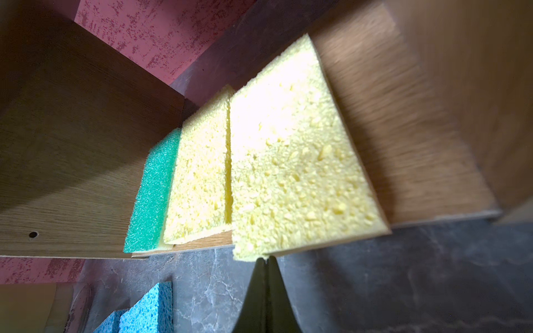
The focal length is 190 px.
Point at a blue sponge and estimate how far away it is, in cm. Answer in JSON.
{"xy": [148, 317], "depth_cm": 17.1}
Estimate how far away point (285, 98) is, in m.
0.117
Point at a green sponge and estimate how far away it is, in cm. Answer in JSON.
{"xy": [147, 222], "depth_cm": 17.8}
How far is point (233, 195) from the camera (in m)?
0.117
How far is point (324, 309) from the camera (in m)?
0.098
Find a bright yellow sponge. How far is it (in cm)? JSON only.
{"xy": [304, 202], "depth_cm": 8.6}
